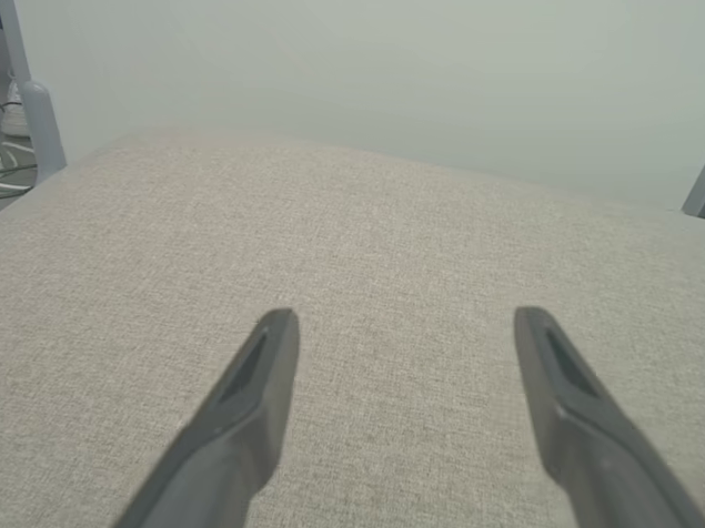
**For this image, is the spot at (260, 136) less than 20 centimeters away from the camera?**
no

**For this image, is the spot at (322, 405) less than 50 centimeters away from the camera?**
yes

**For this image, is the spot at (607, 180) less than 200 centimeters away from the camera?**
yes

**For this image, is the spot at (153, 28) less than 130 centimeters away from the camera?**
yes

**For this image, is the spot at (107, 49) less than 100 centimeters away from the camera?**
yes

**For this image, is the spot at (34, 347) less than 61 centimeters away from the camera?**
yes

